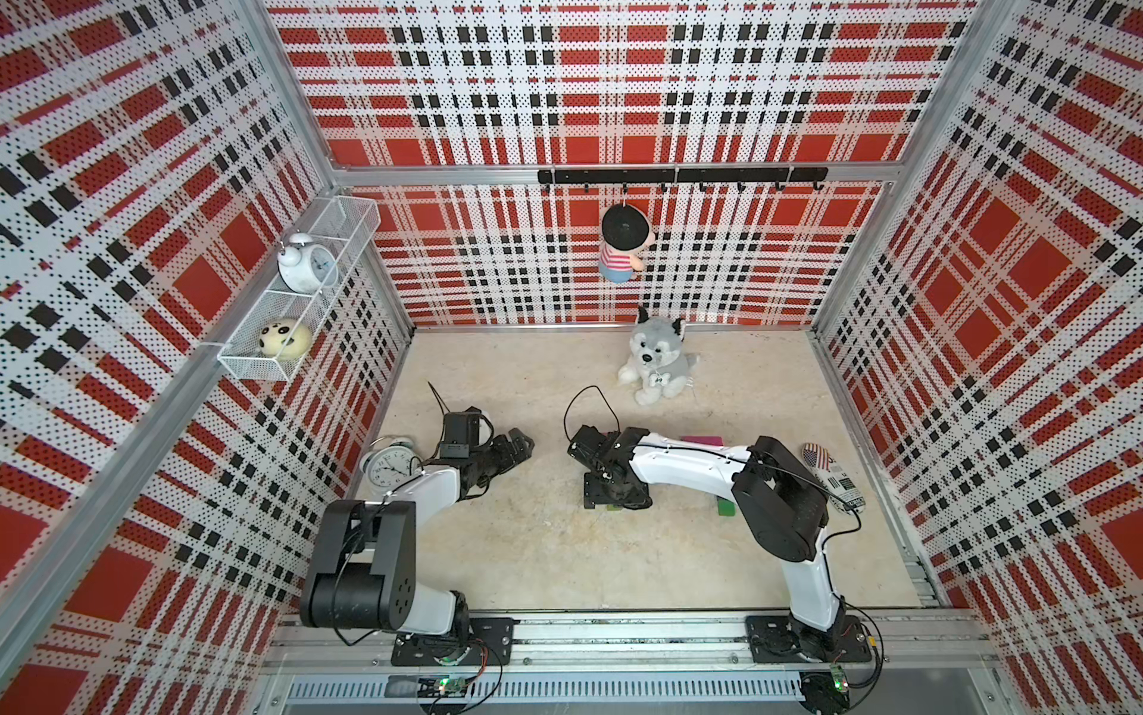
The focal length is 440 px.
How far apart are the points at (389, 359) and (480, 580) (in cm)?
66.3
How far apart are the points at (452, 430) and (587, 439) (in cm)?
22.9
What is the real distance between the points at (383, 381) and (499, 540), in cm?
57.6
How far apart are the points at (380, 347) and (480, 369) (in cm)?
27.3
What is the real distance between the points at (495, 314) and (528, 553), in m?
0.69
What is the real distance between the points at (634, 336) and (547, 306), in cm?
38.2
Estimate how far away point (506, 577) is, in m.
0.83
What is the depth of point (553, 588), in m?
0.81
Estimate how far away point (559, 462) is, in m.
0.98
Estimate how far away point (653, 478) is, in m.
0.64
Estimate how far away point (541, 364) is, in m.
1.16
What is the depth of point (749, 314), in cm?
126.4
